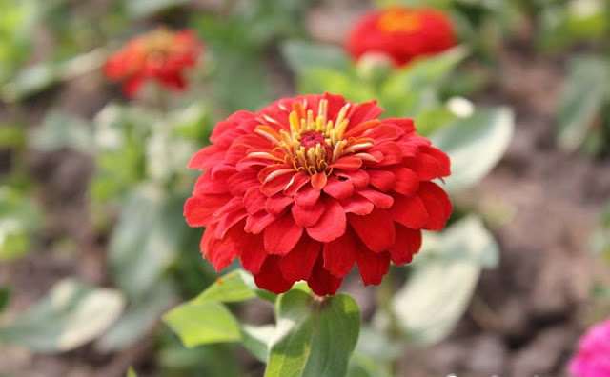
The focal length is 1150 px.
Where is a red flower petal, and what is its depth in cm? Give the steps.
Pixel: (374, 229)
Edges: (350, 214), (393, 243)
Size in the image = √((393 - 350)² + (243 - 214)²) = 52 px
True size ≈ 1.4 cm
Depth = focal length · true size / size in the image = 1150 · 1.4 / 52 = 31.0 cm
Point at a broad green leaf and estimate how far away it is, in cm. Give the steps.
Pixel: (444, 280)
Edges: (408, 337), (480, 221)
Size in the image = √((480 - 408)² + (337 - 221)²) = 137 px
True size ≈ 5.8 cm
Depth = focal length · true size / size in the image = 1150 · 5.8 / 137 = 48.7 cm
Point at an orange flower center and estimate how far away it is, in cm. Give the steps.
Pixel: (310, 139)
Edges: (249, 153), (371, 139)
Size in the image = √((371 - 249)² + (153 - 139)²) = 123 px
True size ≈ 3.6 cm
Depth = focal length · true size / size in the image = 1150 · 3.6 / 123 = 33.7 cm
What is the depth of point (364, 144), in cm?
32.6
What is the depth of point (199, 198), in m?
0.323
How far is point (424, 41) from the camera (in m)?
0.570
